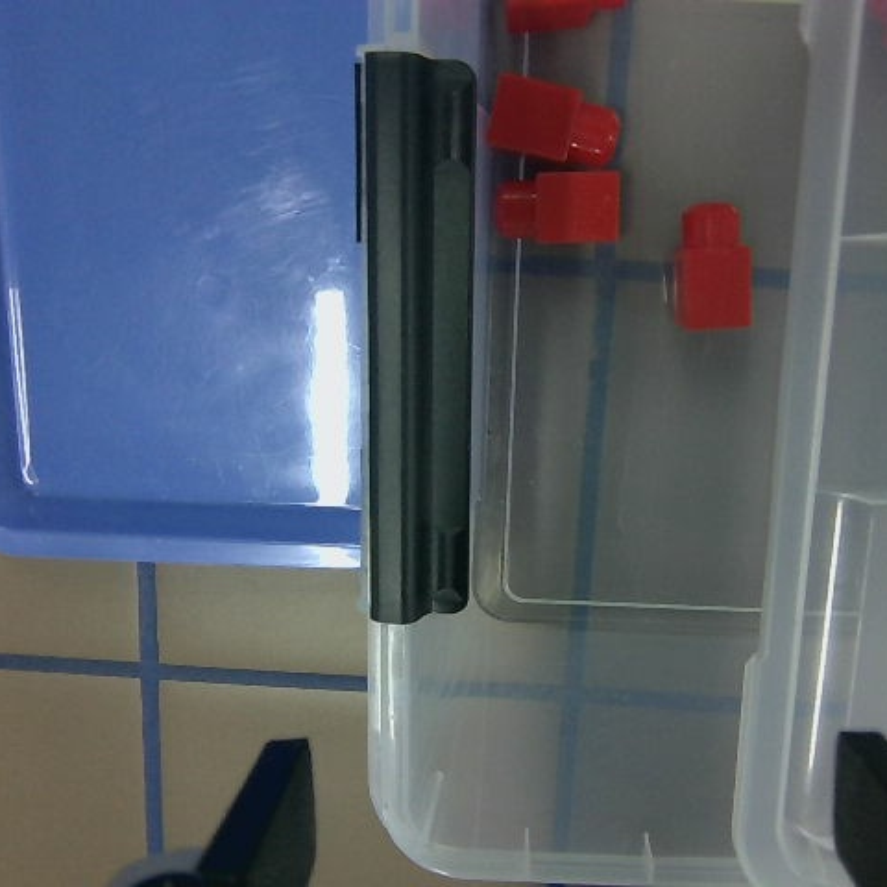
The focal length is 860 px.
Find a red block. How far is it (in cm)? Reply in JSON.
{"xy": [540, 119], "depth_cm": 37.8}
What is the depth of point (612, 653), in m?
0.47
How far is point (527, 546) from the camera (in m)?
0.46
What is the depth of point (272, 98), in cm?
41.3
